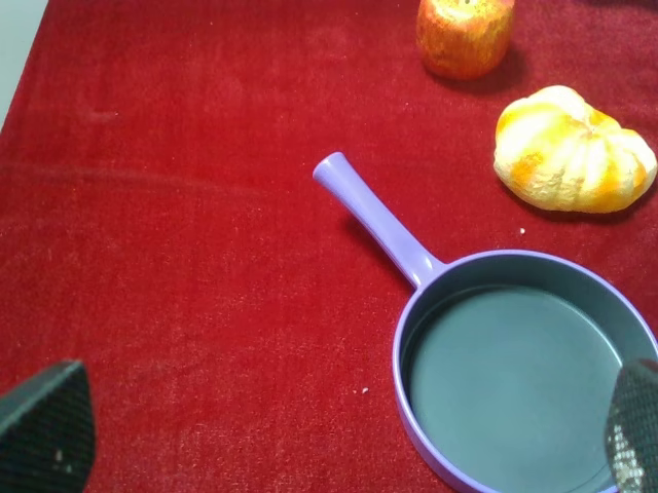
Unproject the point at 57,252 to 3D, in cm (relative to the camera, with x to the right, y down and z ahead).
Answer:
(-19.1, -0.6, 42.2)

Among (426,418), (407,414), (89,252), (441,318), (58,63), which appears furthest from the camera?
(58,63)

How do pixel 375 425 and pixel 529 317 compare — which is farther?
pixel 529 317

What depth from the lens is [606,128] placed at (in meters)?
0.45

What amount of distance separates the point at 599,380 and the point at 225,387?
0.22 m

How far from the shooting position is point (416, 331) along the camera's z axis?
15.05 inches

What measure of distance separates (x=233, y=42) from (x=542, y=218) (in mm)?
290

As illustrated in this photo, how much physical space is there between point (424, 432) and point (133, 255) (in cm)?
22.1

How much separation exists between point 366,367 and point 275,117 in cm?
21.4

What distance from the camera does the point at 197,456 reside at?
0.35 metres

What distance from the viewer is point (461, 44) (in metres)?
0.46

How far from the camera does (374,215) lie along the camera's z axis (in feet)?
1.24

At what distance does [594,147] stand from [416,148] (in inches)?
4.80

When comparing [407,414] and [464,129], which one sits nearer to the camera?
[407,414]

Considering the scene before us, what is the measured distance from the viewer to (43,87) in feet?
1.64

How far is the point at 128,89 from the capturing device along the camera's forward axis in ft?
1.63

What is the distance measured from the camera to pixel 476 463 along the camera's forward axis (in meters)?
0.35

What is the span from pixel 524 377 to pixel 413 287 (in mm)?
86

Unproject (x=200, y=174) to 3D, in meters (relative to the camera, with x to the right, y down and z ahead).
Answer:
(-0.103, -0.063, 0.455)

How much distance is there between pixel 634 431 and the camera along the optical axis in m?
0.11

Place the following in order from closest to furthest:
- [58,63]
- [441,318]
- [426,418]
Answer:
[426,418]
[441,318]
[58,63]

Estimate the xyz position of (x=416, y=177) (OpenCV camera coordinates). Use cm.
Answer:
(5.4, -6.0, 45.2)
